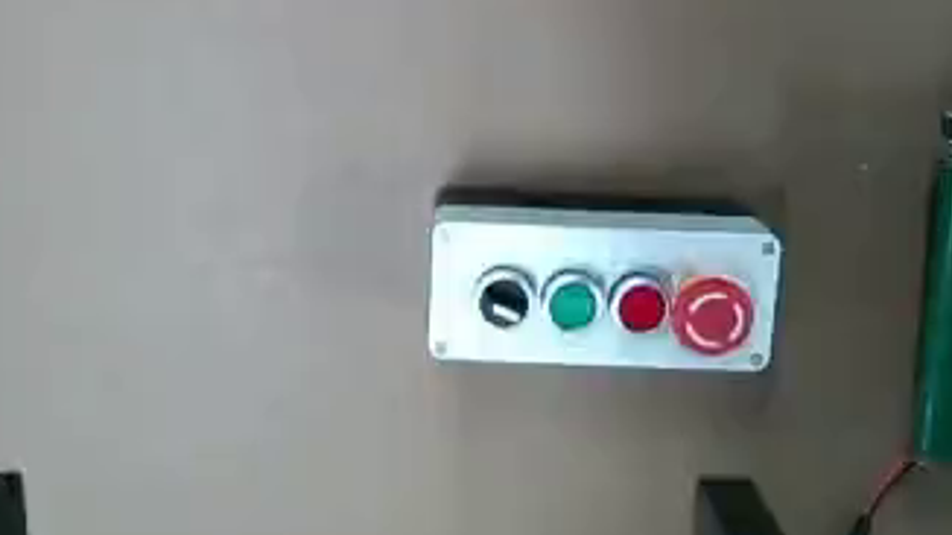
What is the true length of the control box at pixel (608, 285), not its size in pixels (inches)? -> I make the control box at pixel (608, 285) about 6.7 in.
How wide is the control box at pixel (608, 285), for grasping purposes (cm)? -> roughly 7.8 cm
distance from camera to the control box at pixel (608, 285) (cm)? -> The camera is 55.4 cm from the control box at pixel (608, 285).
